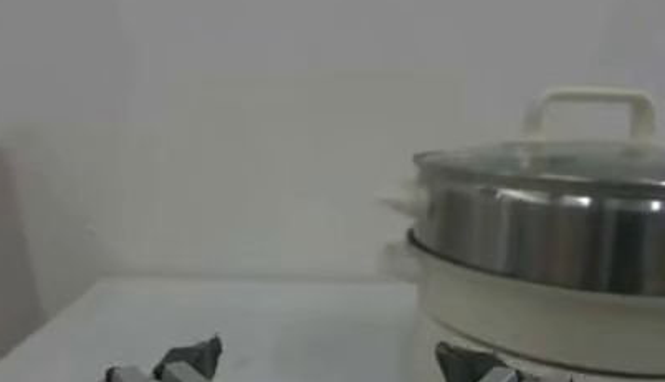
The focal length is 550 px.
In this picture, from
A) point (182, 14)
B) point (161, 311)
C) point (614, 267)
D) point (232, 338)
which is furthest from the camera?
point (182, 14)

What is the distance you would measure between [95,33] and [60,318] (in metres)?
0.410

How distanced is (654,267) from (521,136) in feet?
1.598

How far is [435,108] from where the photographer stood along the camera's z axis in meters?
0.812

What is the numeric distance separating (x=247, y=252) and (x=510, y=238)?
0.531 m

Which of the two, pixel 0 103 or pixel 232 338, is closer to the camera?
pixel 232 338

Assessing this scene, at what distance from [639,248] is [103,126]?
2.384ft

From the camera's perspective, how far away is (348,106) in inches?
31.95

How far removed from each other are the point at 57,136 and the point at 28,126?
0.149 ft

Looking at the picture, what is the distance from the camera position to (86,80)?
2.638 feet

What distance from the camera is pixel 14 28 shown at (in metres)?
0.791

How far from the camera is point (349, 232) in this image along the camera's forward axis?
2.767 feet

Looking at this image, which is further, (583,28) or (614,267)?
(583,28)

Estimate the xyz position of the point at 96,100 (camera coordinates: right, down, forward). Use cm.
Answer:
(-35.5, -13.6, 80.9)

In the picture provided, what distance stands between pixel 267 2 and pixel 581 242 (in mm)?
579

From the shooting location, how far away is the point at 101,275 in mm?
856

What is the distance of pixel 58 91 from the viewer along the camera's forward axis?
0.807m

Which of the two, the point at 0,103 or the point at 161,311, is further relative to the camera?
the point at 0,103

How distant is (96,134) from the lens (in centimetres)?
81.8

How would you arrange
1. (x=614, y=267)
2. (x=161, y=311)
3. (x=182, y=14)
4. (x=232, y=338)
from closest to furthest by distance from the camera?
1. (x=614, y=267)
2. (x=232, y=338)
3. (x=161, y=311)
4. (x=182, y=14)

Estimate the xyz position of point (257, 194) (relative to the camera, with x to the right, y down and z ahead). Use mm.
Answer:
(-116, 6, 834)

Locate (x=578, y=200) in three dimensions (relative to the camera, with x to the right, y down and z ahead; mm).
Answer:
(163, 7, 368)

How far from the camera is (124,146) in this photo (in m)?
0.821
